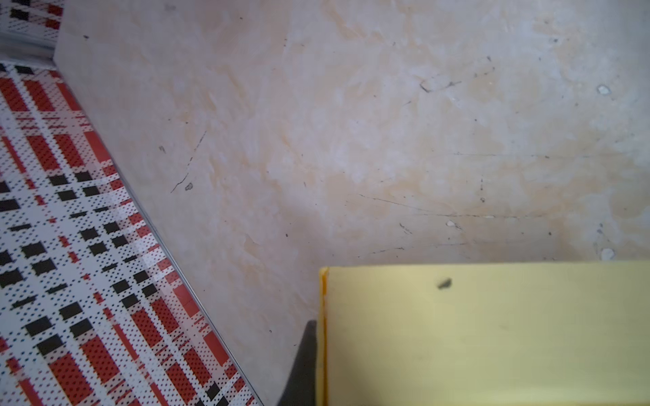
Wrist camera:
[request] Estimate the camera's range to the spot at pixel x=76, y=166. Measure in inches.
[reply] 17.8 inches.
[request] How far does the spot at pixel x=120, y=299 lie from the point of view of this shot, in inches?
[reply] 16.4 inches.
[request] Based on this photo, what's the distance between the spot at pixel x=120, y=299 and the spot at pixel x=76, y=166, in inches?
[reply] 10.4 inches.
[request] Estimate how far from the lens the spot at pixel x=353, y=350 is. Measure in inches.
[reply] 2.9 inches.
